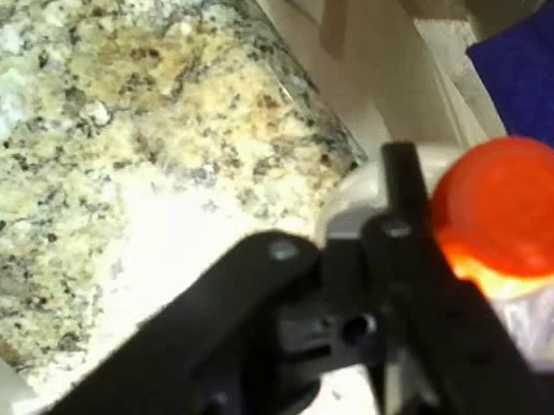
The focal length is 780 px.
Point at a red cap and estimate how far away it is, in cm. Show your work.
Position in the image: (509, 196)
Endpoints: (477, 146), (545, 283)
Apparent span = sqrt((545 - 477)**2 + (283 - 146)**2) = 153 px
Actual span ~ 3.0 cm
Distance from the camera = focal length * actual span / apparent span = 780 * 3.0 / 153 = 15.3 cm
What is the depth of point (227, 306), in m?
0.10
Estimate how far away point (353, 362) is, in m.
0.12
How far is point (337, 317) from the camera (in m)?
0.12
